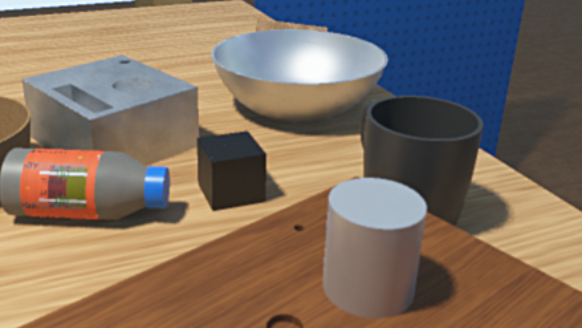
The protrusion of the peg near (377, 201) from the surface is 4.6 centimeters.
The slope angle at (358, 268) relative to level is 90 degrees.
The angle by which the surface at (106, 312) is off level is 0 degrees.
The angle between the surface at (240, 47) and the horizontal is 69 degrees.
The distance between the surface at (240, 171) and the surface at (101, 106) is 14.0 centimeters.
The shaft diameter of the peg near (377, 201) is 4.2 centimeters.
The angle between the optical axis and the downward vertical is 62 degrees.
